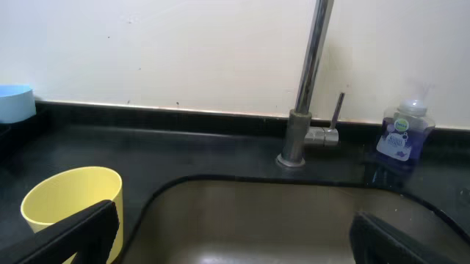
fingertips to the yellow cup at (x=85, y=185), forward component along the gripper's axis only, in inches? The along-axis distance from the fingertips to the yellow cup at (x=85, y=185) works out to 4.7 inches.
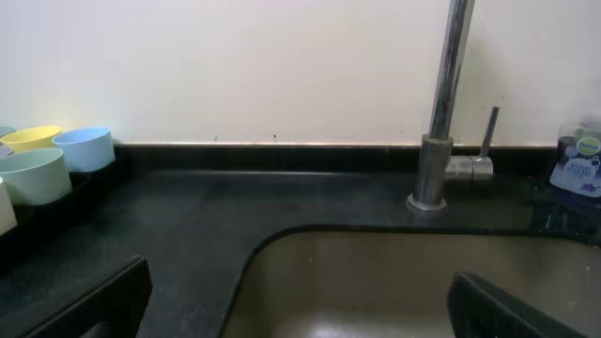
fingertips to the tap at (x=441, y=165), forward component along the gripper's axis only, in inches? The along-axis distance from the fingertips to the tap at (x=441, y=165) works out to 10.6 inches.
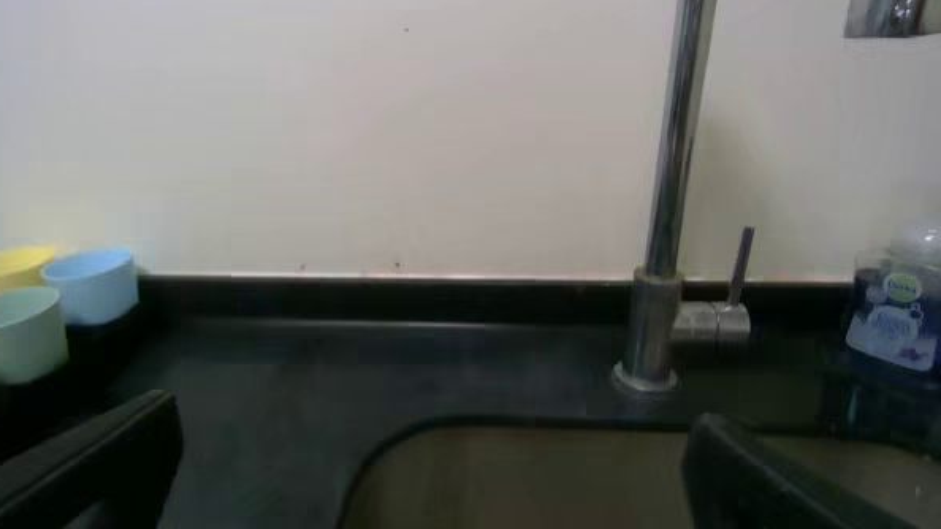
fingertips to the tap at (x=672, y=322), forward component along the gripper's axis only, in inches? The along-axis distance from the fingertips to the tap at (x=672, y=322) works out to 10.1 inches.
